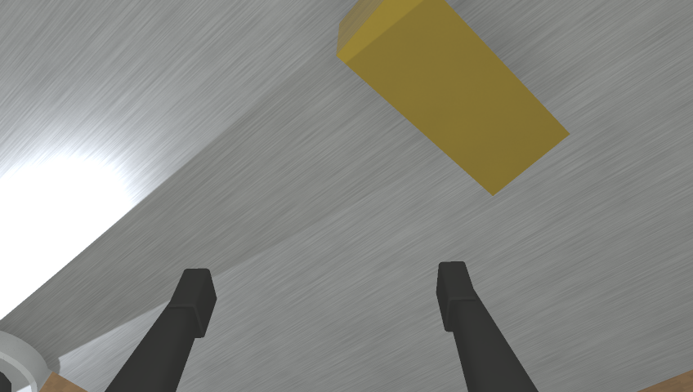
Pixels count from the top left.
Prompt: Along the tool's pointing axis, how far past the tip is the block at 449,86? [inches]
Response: 3.6 in.

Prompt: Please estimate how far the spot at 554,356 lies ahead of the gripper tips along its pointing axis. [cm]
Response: 15.9 cm.

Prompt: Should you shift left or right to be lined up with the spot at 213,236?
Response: Left.

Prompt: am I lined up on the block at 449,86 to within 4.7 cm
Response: No.

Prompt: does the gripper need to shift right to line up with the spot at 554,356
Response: Yes.

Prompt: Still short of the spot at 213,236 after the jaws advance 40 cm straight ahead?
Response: No.

